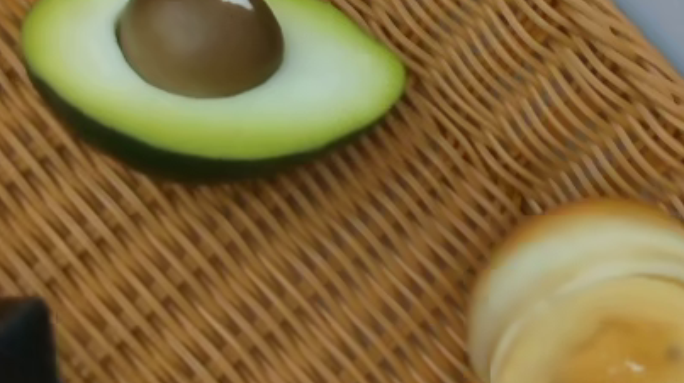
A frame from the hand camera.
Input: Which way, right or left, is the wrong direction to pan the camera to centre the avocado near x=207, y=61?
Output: right
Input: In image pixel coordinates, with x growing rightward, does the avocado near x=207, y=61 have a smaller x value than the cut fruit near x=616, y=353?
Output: yes
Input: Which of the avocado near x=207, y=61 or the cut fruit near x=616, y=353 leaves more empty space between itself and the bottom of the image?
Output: the avocado
